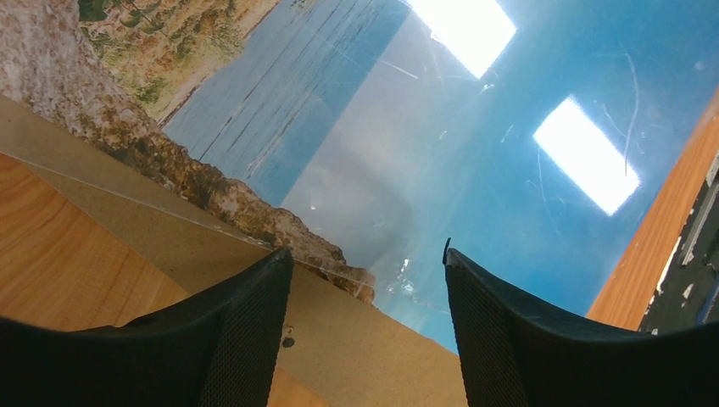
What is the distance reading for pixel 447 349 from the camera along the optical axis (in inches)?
7.43

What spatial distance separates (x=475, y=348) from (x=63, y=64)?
0.504ft

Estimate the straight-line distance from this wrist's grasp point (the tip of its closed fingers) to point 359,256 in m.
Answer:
0.015

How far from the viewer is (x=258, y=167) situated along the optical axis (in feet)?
0.469

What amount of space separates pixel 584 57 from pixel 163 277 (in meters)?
0.234

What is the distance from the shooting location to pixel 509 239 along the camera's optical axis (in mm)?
195

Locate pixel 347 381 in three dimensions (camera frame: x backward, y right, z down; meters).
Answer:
(-0.170, -0.009, 0.081)

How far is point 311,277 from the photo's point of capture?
0.157 metres

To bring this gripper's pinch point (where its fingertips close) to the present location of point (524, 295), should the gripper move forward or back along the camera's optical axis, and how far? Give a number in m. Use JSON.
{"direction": "back", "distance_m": 0.058}

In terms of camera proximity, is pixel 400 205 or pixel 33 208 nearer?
pixel 33 208

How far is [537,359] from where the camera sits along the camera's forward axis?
64mm

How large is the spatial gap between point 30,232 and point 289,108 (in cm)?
9.7

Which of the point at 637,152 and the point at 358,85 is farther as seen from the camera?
the point at 637,152

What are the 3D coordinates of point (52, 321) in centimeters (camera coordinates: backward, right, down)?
(-12.5, -10.9, 4.0)

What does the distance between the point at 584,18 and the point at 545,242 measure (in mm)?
125

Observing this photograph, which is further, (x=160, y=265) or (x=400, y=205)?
(x=400, y=205)

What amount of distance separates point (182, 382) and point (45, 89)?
111mm

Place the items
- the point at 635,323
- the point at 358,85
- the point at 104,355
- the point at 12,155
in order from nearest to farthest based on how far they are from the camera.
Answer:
the point at 104,355 → the point at 12,155 → the point at 358,85 → the point at 635,323

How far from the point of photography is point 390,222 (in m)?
0.167

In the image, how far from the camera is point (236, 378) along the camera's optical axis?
0.289 ft

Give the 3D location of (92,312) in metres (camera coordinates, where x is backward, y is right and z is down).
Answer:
(-0.129, -0.098, 0.038)

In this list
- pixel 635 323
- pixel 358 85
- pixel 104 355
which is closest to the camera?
pixel 104 355

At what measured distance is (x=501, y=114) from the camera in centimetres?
18.3

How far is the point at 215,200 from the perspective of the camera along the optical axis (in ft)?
0.455

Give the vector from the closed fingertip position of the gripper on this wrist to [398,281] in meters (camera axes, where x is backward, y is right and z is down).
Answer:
(-0.023, 0.016, 0.016)

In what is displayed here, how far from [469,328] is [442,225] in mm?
78

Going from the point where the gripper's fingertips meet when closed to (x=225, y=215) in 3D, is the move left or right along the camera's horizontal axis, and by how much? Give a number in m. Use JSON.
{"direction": "left", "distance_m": 0.053}
